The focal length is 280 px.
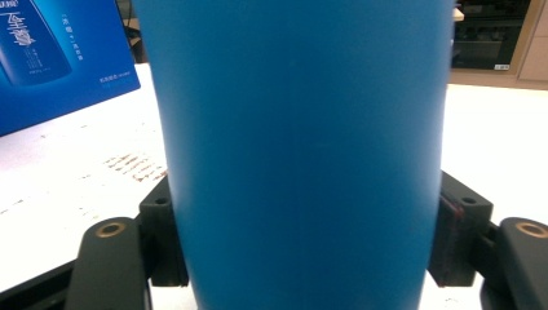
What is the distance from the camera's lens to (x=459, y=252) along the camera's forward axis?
7.3cm

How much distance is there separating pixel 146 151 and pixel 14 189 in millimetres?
118

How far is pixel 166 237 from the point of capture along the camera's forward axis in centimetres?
7.3

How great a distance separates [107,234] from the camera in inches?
2.67

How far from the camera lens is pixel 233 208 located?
0.048 metres

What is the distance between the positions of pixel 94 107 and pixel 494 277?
1.677 feet

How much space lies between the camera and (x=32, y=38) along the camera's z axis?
37.6 centimetres

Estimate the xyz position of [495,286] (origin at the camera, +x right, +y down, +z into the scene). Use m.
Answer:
(0.051, 0.030, 0.065)

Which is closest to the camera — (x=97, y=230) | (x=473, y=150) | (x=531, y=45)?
(x=97, y=230)

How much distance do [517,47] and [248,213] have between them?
2171 mm

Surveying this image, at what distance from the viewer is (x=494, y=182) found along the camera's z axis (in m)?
0.224

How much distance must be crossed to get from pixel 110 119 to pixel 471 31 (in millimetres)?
2321

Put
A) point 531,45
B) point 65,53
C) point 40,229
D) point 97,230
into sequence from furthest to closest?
point 531,45
point 65,53
point 40,229
point 97,230

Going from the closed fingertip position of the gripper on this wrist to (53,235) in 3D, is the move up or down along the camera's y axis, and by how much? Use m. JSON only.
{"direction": "down", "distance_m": 0.052}

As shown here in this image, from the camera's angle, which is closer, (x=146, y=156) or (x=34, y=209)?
(x=34, y=209)

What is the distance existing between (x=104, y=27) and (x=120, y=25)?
0.097 ft

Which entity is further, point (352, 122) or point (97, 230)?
point (97, 230)

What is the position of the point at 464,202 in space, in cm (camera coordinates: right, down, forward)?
(4.9, 1.2, 7.2)

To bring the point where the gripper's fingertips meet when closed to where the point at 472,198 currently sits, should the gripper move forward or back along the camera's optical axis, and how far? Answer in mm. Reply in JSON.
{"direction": "back", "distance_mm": 40}

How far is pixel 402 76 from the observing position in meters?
0.040

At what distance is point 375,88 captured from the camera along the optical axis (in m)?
0.040

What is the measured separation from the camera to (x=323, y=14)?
0.036m

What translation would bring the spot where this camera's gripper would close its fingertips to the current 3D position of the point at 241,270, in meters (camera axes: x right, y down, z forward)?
(-0.015, 0.015, -0.060)

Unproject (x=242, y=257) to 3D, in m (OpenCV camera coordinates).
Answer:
(-0.006, 0.019, 0.051)

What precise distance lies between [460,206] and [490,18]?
2.346 meters

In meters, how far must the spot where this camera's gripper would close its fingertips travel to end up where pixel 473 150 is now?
0.238

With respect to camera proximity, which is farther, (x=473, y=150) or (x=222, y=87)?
(x=473, y=150)
